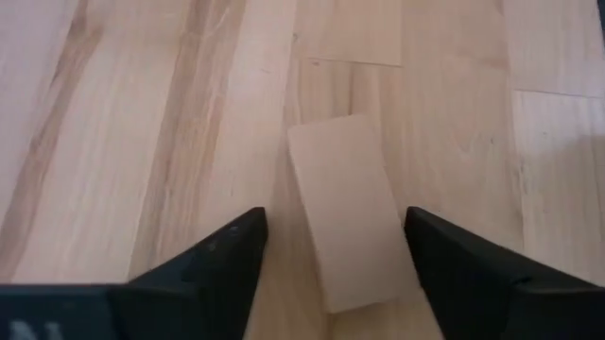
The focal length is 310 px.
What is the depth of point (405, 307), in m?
0.103
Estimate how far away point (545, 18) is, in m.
0.136
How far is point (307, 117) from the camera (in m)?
0.120
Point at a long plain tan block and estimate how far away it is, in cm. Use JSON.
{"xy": [364, 260], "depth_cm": 9.3}
